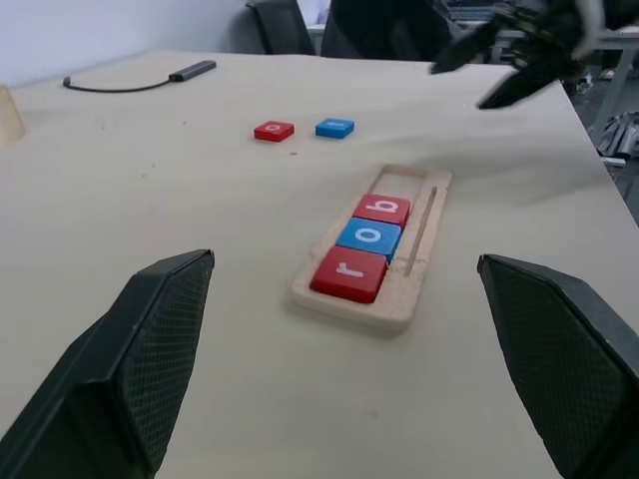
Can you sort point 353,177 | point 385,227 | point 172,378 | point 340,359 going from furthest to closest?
point 353,177 → point 385,227 → point 340,359 → point 172,378

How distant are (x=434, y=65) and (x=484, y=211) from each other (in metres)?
0.17

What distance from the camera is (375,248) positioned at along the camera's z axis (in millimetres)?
230

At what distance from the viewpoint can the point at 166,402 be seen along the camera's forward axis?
0.07 meters

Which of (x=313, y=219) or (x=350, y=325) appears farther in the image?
(x=313, y=219)

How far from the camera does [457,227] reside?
11.04 inches

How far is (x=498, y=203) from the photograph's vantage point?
0.997ft

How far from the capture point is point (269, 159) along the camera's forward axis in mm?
383

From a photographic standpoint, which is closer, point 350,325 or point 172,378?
point 172,378

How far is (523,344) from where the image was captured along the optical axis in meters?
0.08

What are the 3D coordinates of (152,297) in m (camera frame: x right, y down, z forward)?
(-0.029, 0.010, 0.069)

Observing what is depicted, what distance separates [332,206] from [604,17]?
0.24 metres

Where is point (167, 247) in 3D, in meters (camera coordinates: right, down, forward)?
(-0.102, 0.004, 0.261)

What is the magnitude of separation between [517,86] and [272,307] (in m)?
0.27

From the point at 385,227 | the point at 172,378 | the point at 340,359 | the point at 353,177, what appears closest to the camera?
the point at 172,378

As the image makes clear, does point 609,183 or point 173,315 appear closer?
point 173,315

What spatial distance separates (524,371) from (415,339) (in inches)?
4.63

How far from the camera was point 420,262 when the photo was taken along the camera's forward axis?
23.3cm

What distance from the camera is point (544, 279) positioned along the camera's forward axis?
0.251 feet

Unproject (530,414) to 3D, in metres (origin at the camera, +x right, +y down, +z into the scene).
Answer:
(0.043, 0.035, 0.079)

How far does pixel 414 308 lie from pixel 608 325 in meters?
0.15

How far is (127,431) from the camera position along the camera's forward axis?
0.199 feet

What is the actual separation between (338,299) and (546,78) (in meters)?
0.26
